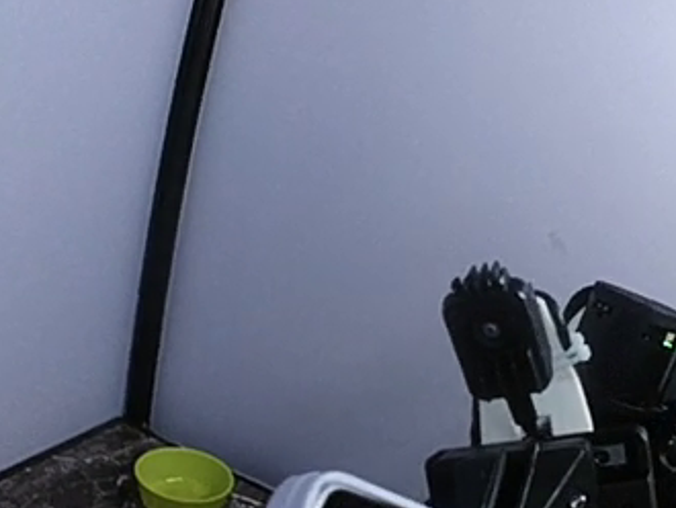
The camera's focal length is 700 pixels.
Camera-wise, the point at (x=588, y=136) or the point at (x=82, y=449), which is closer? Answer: point at (x=588, y=136)
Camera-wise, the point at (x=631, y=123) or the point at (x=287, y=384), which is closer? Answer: point at (x=631, y=123)
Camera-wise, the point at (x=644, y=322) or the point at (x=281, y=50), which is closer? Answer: point at (x=644, y=322)
